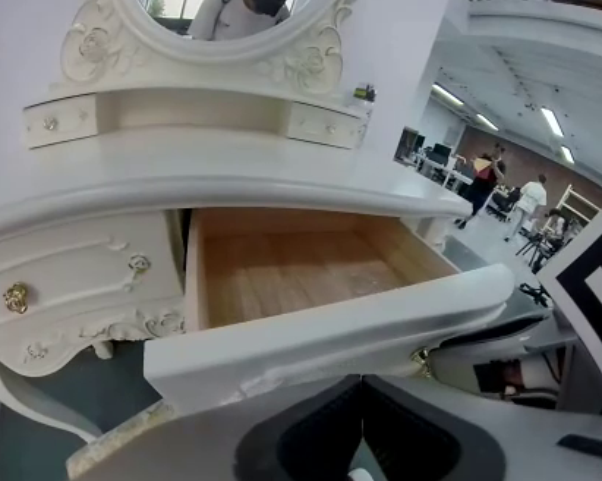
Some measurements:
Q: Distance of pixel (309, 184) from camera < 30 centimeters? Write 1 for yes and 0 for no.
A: 1
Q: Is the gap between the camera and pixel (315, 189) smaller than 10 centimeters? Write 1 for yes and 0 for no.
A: 0
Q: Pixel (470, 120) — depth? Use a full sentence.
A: Relative to the camera, pixel (470, 120) sits at a depth of 425.2 centimeters.
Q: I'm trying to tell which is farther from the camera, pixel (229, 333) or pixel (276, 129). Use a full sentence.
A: For pixel (229, 333) versus pixel (276, 129), the deeper object is pixel (276, 129).
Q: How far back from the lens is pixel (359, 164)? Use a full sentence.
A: From where the picture was taken, pixel (359, 164) is about 38.4 centimeters away.
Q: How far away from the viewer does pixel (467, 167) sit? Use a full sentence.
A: The range from the camera to pixel (467, 167) is 454.5 centimeters.
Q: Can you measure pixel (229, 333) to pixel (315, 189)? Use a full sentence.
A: Pixel (229, 333) and pixel (315, 189) are 16.9 centimeters apart.
